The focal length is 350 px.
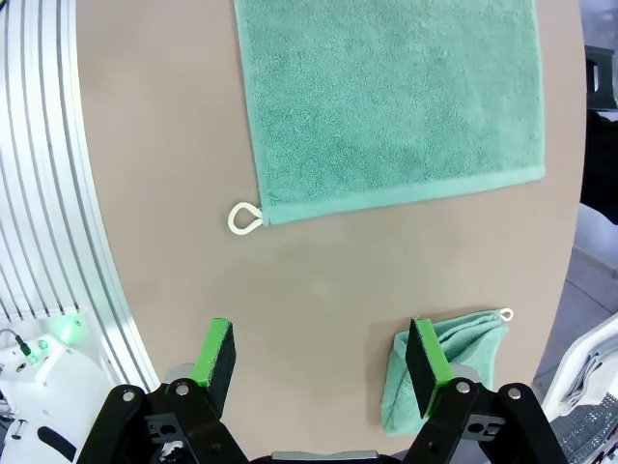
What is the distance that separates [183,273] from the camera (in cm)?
31.1

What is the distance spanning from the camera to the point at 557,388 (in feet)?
2.028

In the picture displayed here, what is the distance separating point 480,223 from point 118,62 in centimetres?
40.2

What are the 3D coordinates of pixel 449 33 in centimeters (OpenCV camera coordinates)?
(13.8, -20.3, 28.6)

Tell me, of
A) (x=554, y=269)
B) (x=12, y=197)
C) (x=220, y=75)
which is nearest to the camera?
(x=220, y=75)

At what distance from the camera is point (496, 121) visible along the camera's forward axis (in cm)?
33.1

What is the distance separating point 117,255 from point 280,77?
0.704 ft

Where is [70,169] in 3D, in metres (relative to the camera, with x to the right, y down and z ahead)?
(-0.307, -0.089, 0.369)

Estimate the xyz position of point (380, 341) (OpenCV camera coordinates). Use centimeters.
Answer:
(8.3, 12.1, 39.7)

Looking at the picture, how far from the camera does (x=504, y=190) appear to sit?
0.366 m

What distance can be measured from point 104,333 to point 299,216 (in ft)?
1.223

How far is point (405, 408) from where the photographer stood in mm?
395

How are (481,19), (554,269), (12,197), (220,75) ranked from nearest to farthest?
(220,75), (481,19), (12,197), (554,269)

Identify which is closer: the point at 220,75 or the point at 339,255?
the point at 220,75

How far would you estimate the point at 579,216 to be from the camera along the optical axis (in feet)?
5.545

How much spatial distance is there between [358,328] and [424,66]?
11.14 inches

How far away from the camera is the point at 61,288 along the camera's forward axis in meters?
0.416

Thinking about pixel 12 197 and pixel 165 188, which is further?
pixel 12 197

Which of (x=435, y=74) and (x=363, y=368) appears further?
(x=363, y=368)

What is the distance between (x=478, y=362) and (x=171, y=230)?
0.419 metres

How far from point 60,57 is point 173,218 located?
0.286 metres

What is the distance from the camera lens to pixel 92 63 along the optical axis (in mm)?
227

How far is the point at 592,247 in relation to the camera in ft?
5.982
